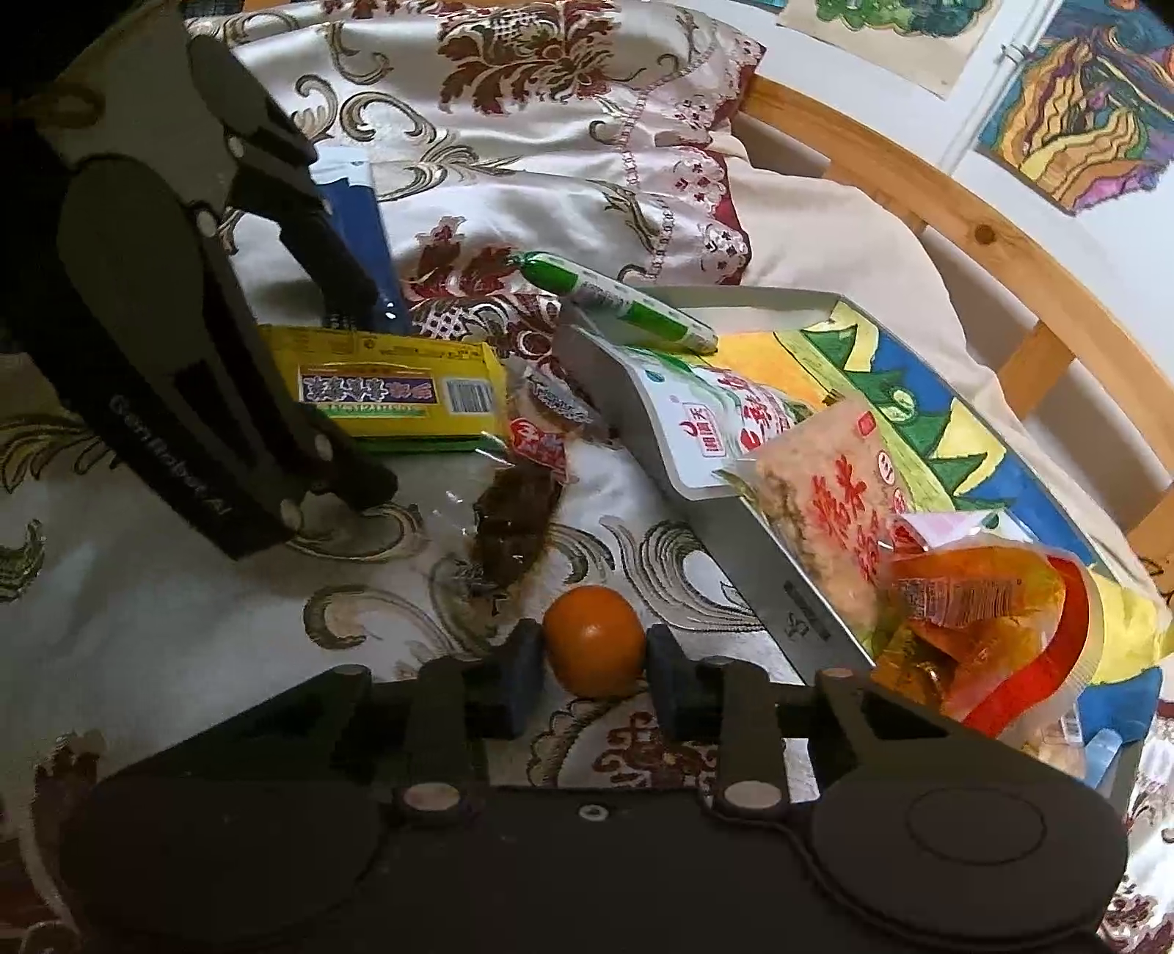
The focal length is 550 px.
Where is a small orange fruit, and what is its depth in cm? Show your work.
Position in the image: (593, 627)
Opposite edges: (585, 585), (605, 697)
Apparent size = √((605 − 585)² + (697 − 585)²) = 114 px
Actual size ≈ 3.3 cm
Distance from the camera = focal length × actual size ÷ apparent size = 550 × 3.3 ÷ 114 = 15.9 cm
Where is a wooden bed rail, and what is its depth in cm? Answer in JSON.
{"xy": [1025, 376], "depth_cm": 35.4}
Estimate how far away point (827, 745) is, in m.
0.077
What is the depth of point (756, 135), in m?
0.501
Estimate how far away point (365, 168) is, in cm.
23.0
